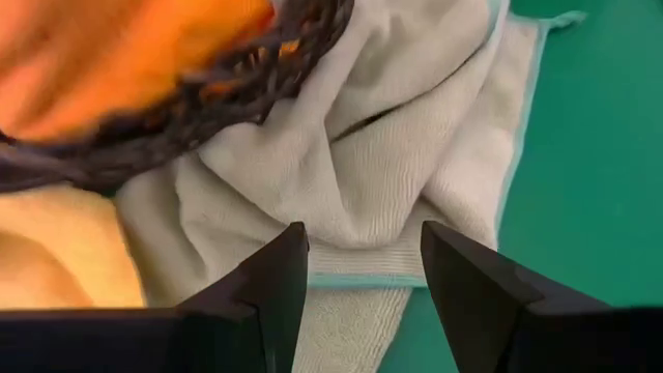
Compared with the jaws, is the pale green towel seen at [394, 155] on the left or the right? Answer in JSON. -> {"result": "right"}
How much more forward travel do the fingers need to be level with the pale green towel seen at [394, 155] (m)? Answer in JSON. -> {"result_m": 0.073}
